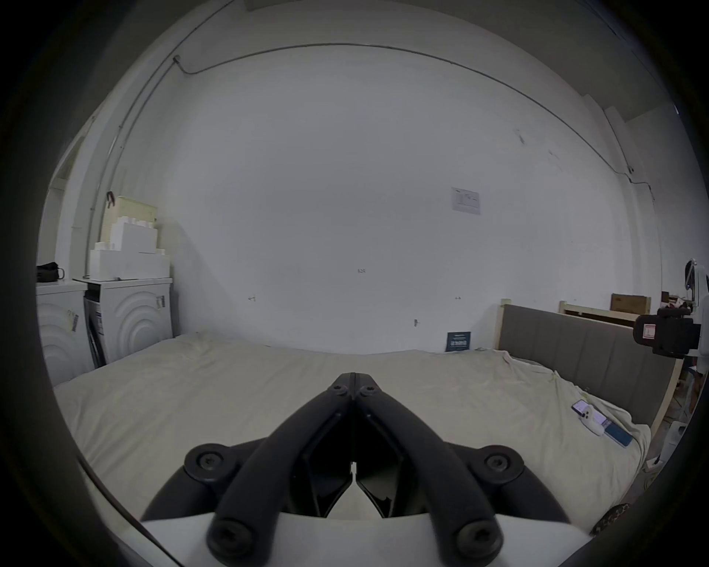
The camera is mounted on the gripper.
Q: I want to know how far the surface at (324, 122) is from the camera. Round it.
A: It's 113 centimetres away.
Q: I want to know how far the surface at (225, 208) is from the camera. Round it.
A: It's 114 centimetres away.
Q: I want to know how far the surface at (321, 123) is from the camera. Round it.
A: It's 113 centimetres away.
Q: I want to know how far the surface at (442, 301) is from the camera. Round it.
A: It's 120 centimetres away.
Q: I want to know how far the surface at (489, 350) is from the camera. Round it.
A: It's 111 centimetres away.
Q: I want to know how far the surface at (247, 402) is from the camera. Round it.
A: It's 54 centimetres away.
